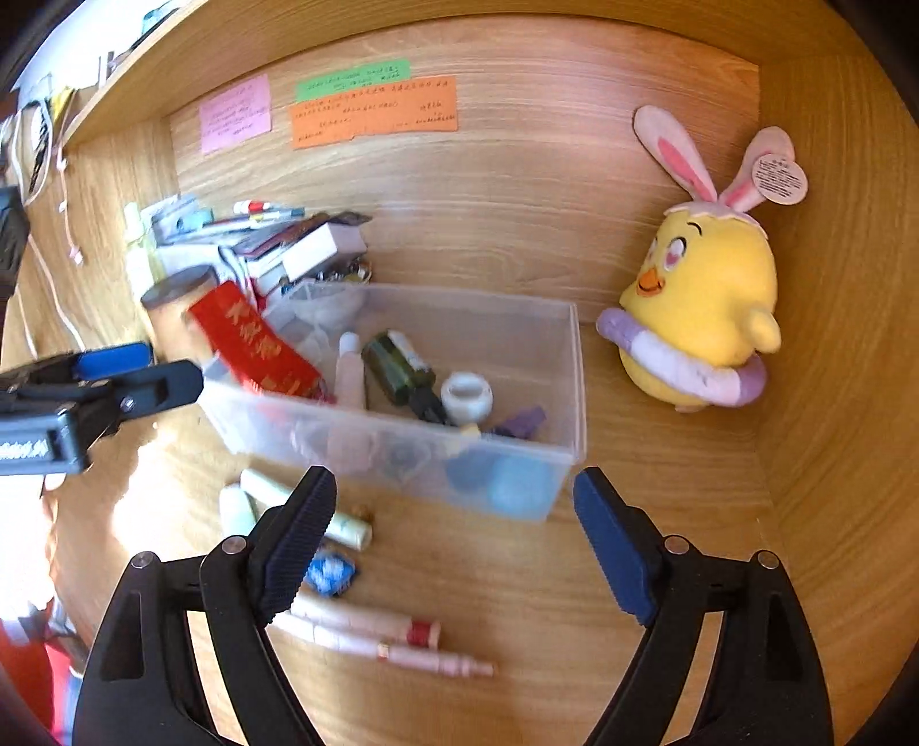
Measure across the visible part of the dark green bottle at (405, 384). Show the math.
Real span ≈ 3.8 cm
Endpoints: (388, 398), (428, 366)
Span in pixels = sqrt((428 - 388)^2 + (398 - 366)^2) = 51 px
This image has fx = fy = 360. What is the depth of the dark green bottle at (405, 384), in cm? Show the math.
Distance from the camera = focal length * real span / span in pixels = 360 * 3.8 / 51 = 26.8 cm
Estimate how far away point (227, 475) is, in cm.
23.2
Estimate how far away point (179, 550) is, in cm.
17.6
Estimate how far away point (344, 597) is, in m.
0.17
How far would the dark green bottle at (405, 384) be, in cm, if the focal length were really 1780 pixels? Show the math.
Distance from the camera = focal length * real span / span in pixels = 1780 * 3.8 / 51 = 132.6 cm
